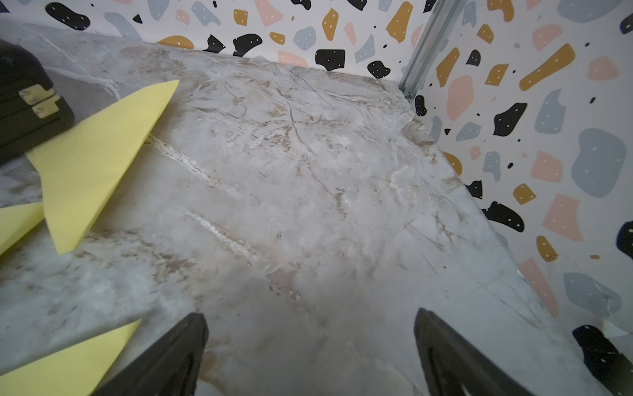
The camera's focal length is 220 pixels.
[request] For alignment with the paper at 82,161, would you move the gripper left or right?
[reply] In this image, the paper at 82,161 sits on the gripper's left.
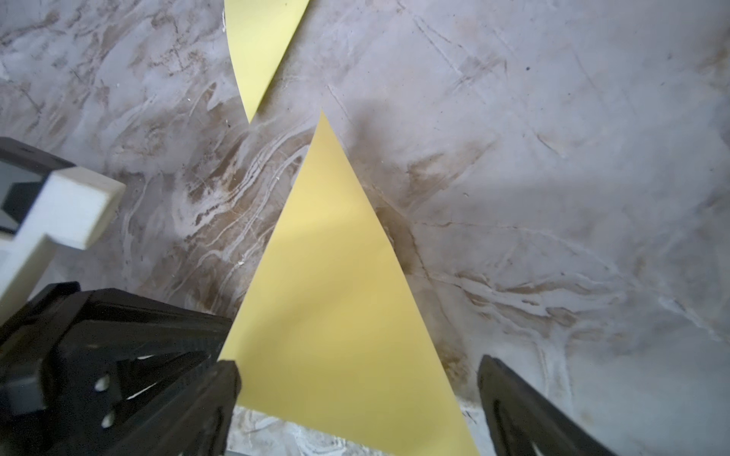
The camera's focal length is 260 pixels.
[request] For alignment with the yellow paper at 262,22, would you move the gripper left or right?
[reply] In this image, the yellow paper at 262,22 sits on the gripper's left.
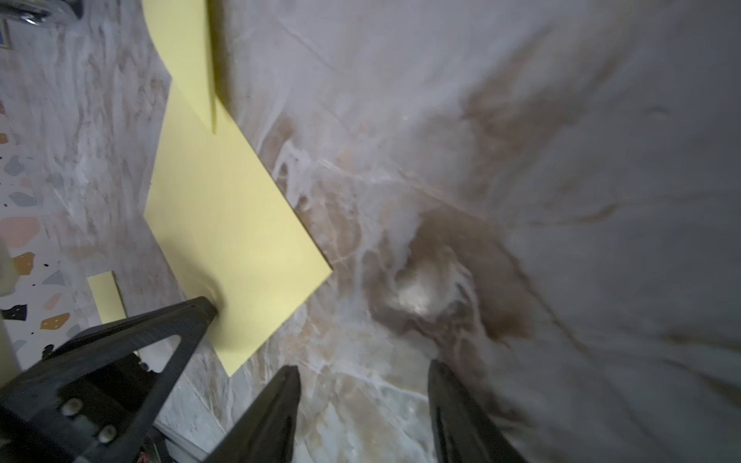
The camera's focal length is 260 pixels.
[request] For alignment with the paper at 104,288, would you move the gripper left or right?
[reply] In this image, the paper at 104,288 sits on the gripper's left.
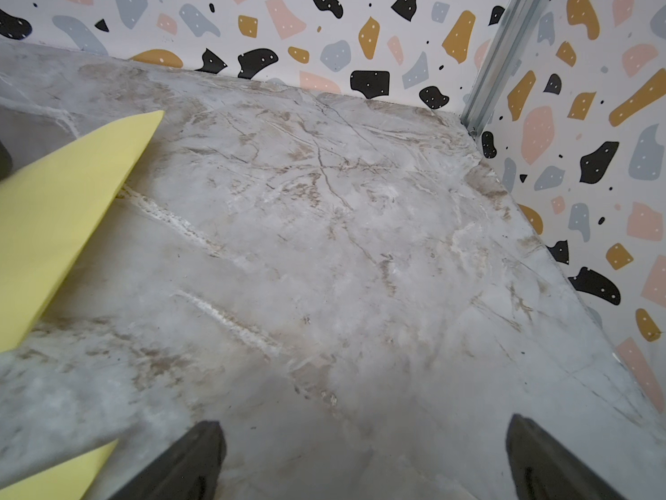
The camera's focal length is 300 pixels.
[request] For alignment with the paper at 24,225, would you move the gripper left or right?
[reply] In this image, the paper at 24,225 sits on the gripper's left.
